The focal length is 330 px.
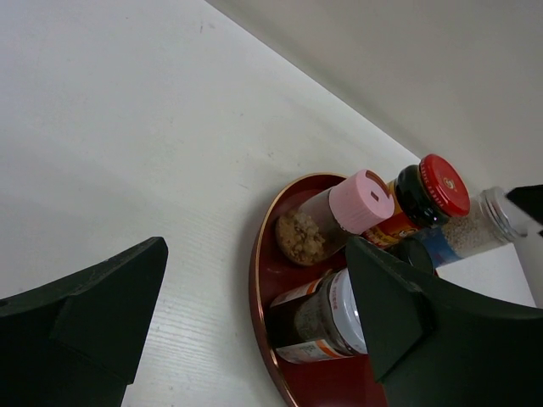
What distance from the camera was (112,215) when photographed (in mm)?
255

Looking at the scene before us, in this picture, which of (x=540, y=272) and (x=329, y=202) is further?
(x=540, y=272)

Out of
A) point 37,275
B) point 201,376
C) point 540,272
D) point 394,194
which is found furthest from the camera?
point 540,272

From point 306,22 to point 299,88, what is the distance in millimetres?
99

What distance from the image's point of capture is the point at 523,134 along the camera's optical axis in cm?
59.0

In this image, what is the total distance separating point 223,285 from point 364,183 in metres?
0.147

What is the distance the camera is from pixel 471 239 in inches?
13.17

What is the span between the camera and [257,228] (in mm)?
333

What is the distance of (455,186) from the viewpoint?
1.020 feet

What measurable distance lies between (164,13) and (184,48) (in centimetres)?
5.5

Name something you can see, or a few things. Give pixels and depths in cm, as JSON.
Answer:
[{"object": "jar", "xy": [339, 317], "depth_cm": 21.9}, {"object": "pink cap", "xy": [361, 201], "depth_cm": 26.2}]

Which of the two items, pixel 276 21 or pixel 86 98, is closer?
pixel 86 98

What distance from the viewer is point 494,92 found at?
53.5 cm

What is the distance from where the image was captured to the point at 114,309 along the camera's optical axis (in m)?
0.101

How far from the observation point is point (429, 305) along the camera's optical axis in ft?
0.239

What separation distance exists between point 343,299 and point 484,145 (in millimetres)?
574

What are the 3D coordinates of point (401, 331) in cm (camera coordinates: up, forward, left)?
(-3.3, 8.8, -3.6)

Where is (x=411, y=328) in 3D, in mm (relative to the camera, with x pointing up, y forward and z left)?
(-30, 82, -36)
